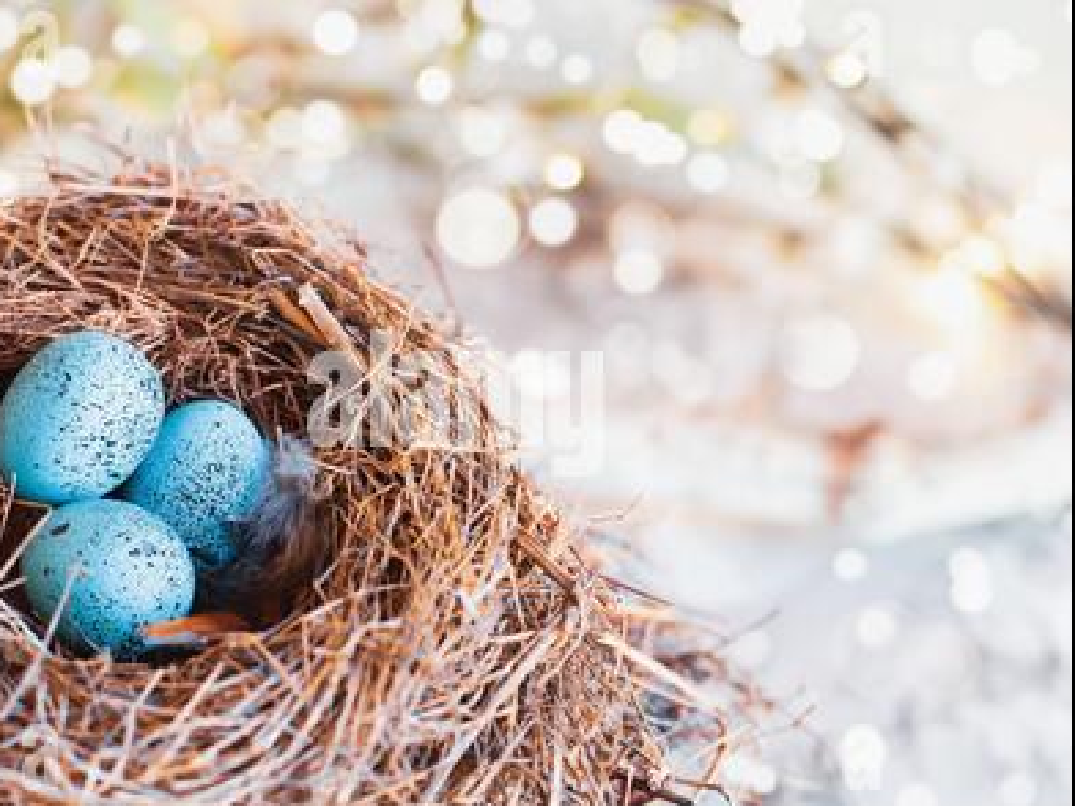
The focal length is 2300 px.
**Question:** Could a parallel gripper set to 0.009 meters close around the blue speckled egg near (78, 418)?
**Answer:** No.

